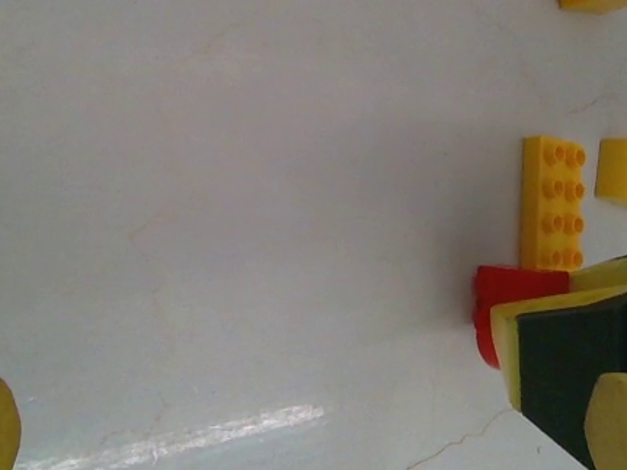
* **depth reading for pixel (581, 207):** 11.7 in
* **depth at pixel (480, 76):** 9.9 in
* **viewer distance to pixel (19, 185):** 6.0 in
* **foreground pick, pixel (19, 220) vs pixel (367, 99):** pixel (19, 220)
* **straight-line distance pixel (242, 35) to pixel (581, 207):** 7.9 in
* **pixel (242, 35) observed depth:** 7.3 in
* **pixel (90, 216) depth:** 6.4 in
